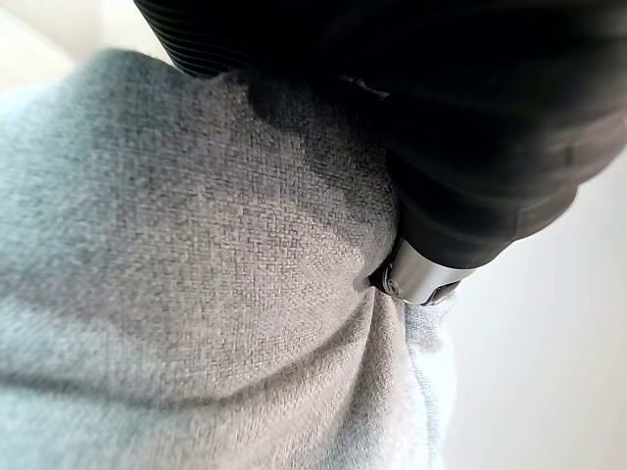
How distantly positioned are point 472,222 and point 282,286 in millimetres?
42

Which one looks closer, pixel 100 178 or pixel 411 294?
pixel 100 178

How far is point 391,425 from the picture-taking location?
95 mm

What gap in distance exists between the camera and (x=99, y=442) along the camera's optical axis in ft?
0.212

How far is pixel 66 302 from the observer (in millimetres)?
62

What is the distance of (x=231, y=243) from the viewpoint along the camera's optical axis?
6.8cm

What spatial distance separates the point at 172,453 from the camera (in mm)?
69

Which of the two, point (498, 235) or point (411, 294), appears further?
point (411, 294)

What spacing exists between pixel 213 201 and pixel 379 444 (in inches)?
3.27

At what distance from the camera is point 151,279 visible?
6.6 centimetres

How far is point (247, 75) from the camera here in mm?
67

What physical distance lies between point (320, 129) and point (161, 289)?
4.9cm

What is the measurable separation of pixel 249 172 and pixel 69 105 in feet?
0.130

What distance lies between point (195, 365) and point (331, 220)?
0.046 m

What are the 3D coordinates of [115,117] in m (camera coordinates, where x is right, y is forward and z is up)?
(-0.043, 0.064, 0.028)

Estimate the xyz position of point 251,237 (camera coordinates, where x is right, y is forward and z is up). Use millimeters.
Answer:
(-15, 67, 3)

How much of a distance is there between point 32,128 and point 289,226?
0.058m

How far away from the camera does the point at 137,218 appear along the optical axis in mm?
64

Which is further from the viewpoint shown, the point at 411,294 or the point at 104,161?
the point at 411,294

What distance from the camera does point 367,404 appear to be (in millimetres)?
92

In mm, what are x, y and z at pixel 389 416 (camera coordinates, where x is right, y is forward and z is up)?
(21, 94, -50)
